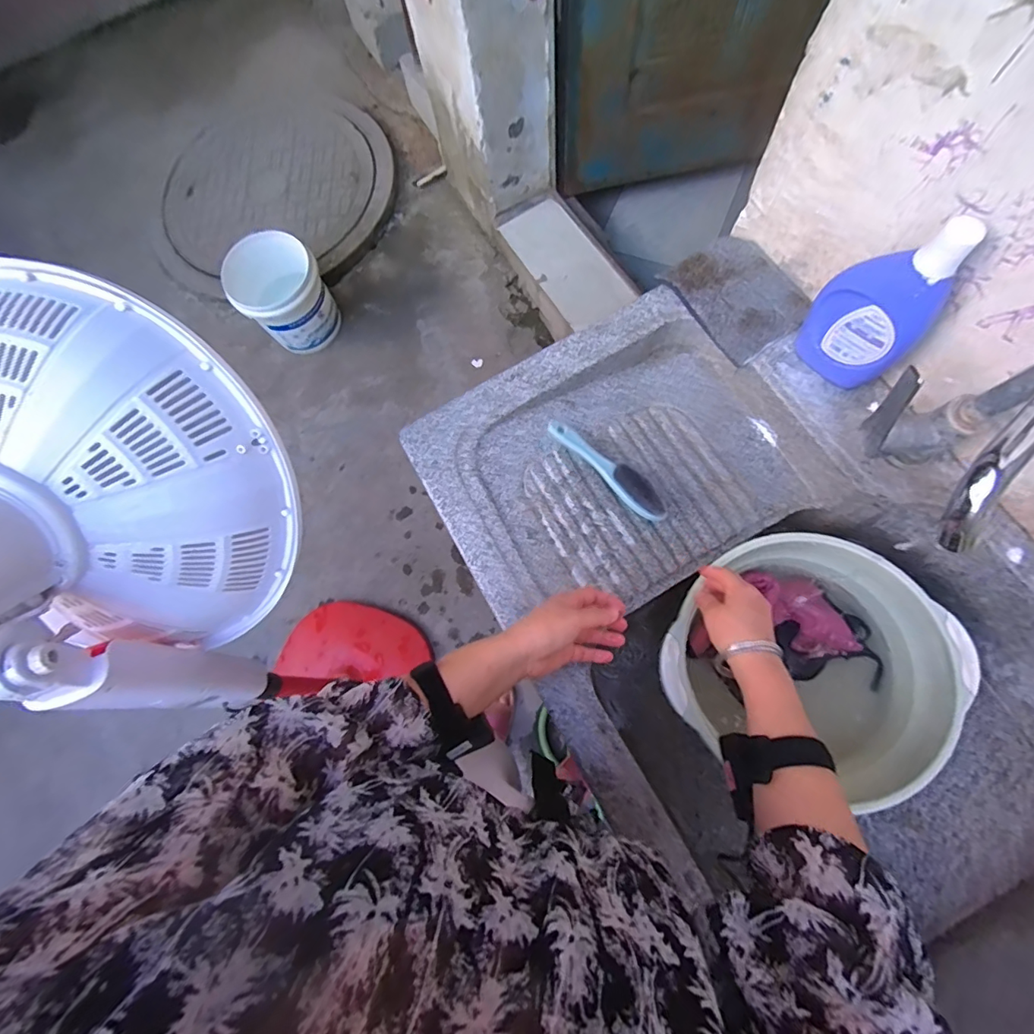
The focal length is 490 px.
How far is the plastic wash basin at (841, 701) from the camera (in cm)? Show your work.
Opposite edges: (678, 612), (963, 727)
Actual span ≈ 37.9 cm
Span in the image = √((963 − 678)² + (727 − 612)²) = 307 px
Depth = focal length × actual span ÷ span in the image = 490 × 37.9 ÷ 307 = 60.5 cm
